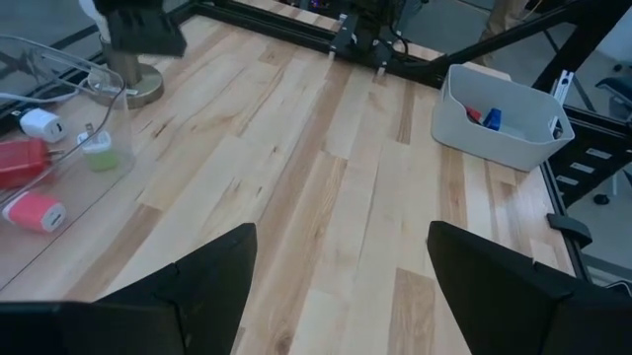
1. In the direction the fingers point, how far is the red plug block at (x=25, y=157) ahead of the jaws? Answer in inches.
8.9 inches in the pointing direction.
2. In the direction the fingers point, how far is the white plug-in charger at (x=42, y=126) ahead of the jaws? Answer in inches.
10.7 inches in the pointing direction.
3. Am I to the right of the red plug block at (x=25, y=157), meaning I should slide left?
yes
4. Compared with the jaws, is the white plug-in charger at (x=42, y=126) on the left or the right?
The white plug-in charger at (x=42, y=126)? left.
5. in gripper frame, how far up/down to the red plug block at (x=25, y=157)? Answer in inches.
It's 1.4 inches down.
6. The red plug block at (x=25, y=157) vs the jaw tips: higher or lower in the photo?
In the photo, the red plug block at (x=25, y=157) appears higher than the jaw tips.
